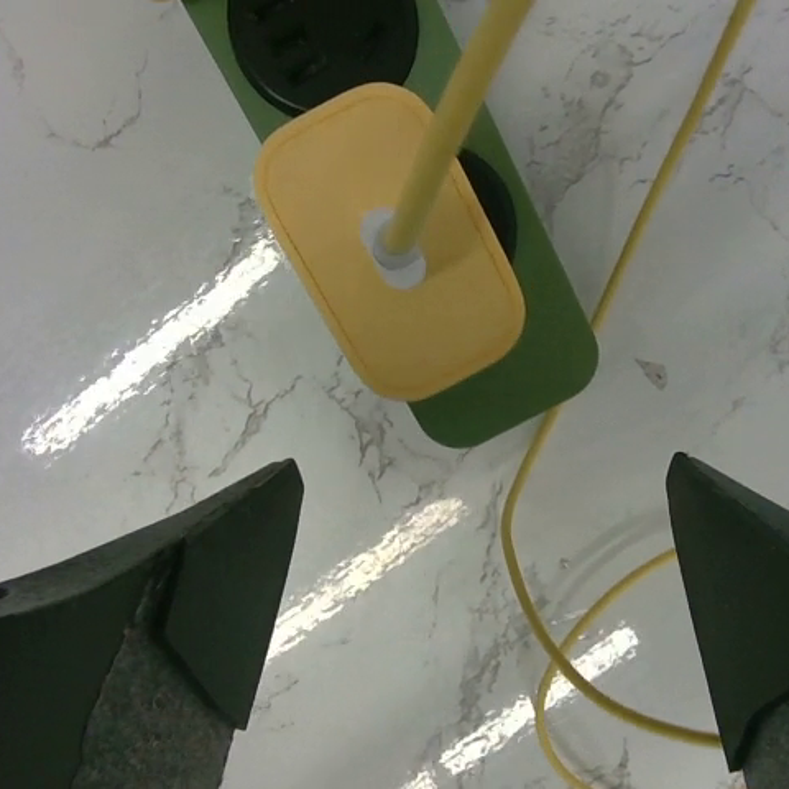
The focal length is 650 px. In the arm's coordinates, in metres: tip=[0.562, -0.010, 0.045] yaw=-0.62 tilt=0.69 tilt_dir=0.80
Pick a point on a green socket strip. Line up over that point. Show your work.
Green socket strip: pixel (536, 354)
Spot straight below the gripper: (467, 441)
Gap right in the picture ≈ 0.013 m
Gap up in the picture ≈ 0.028 m
Picture right, in the arm's axes = (cos(yaw), sin(yaw)) = (cos(-0.62), sin(-0.62)) = (0.814, -0.581)
Picture up, in the arm's axes = (-sin(yaw), cos(yaw)) = (0.581, 0.814)
Move = gap right × picture right + gap up × picture up = 0.013 × (0.814, -0.581) + 0.028 × (0.581, 0.814) = (0.027, 0.015) m
Target = tip + move = (0.562, -0.010) + (0.027, 0.015) = (0.589, 0.005) m
Distance to move = √(0.027² + 0.015²) = 0.031 m
Already lined up (within 0.02 m)? 0.031 ≥ 0.02, so no
